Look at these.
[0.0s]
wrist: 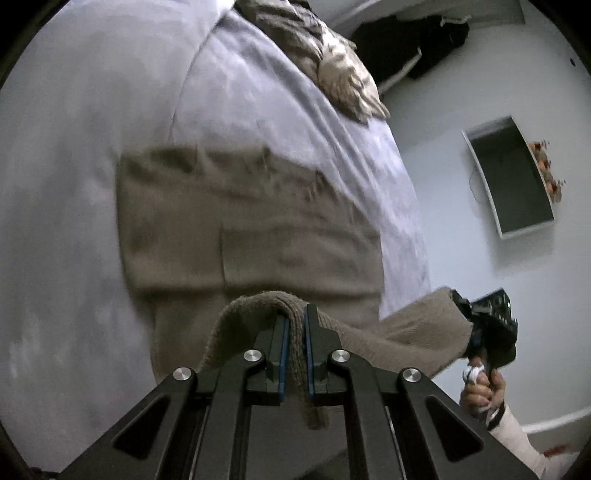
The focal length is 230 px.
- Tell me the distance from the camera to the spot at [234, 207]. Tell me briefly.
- Maybe 296mm.
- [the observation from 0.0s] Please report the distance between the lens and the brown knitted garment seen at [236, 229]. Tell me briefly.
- That's 292mm.
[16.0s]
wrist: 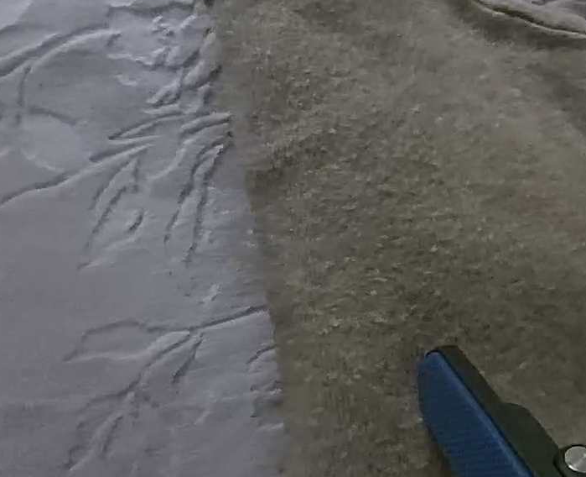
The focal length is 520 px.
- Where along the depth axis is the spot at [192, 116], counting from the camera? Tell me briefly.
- About 166mm.
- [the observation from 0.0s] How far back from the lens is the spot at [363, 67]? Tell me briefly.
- 808mm from the camera.
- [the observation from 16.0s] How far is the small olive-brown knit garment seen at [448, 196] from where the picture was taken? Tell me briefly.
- Maybe 139mm.
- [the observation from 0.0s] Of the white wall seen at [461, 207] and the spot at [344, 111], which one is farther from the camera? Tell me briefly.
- The more distant is the white wall seen at [461, 207].
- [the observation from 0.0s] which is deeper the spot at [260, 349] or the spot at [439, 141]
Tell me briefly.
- The spot at [439, 141] sits farther back.
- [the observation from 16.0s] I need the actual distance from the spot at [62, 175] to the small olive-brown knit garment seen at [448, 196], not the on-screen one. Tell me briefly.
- Estimated: 118mm.
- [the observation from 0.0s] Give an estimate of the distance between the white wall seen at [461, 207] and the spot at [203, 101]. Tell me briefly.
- It comes to 1467mm.
